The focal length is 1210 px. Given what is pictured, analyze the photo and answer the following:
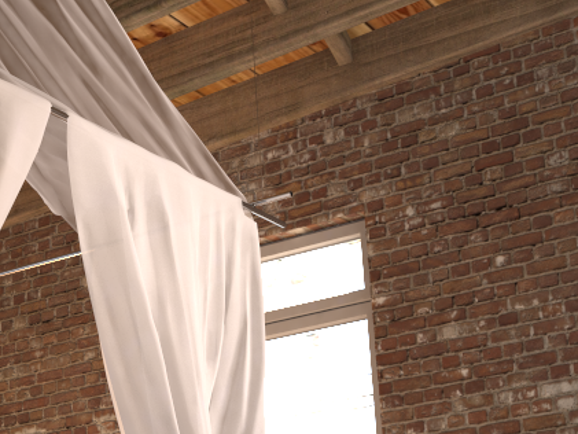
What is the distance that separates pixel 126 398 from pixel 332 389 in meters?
2.55

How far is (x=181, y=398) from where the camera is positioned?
3.28 meters

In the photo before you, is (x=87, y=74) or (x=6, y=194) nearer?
(x=6, y=194)

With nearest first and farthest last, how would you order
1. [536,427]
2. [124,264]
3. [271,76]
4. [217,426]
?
[124,264], [217,426], [536,427], [271,76]

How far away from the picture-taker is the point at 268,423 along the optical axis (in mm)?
5759

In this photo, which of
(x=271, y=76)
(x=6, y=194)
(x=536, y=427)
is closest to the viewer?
(x=6, y=194)

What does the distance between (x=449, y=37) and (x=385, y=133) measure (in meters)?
0.52

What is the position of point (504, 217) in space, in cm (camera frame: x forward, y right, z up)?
(530, 94, 0)

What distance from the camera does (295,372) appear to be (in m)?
5.75

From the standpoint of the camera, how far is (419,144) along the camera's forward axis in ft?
18.5

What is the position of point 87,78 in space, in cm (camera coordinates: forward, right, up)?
(364, -58, 39)

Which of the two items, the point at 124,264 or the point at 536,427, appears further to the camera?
the point at 536,427

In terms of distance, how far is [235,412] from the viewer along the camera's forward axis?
11.4ft

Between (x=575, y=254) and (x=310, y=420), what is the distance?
148 centimetres

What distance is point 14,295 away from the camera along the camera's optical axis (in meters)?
6.71

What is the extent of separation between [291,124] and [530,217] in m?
1.38

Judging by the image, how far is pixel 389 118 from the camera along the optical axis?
5.74m

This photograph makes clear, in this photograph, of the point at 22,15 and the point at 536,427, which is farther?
the point at 536,427

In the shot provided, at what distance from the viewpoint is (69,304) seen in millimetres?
6490

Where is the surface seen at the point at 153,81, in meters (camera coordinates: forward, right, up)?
(3.59, -0.39, 0.38)

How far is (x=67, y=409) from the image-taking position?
631cm

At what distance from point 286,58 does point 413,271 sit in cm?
128

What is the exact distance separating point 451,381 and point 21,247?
2.73 meters
